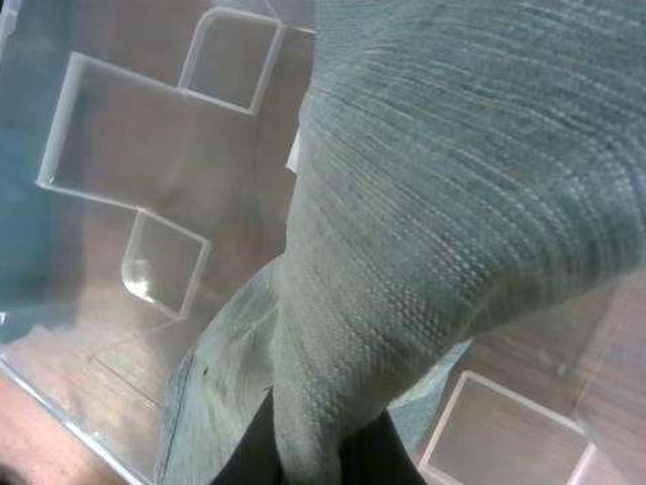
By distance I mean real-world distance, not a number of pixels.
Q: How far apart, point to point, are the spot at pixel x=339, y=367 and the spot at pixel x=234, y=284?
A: 27.5 cm.
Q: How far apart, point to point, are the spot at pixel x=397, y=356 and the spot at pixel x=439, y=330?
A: 0.8 cm.
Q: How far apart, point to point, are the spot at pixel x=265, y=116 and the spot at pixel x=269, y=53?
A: 4.8 cm.
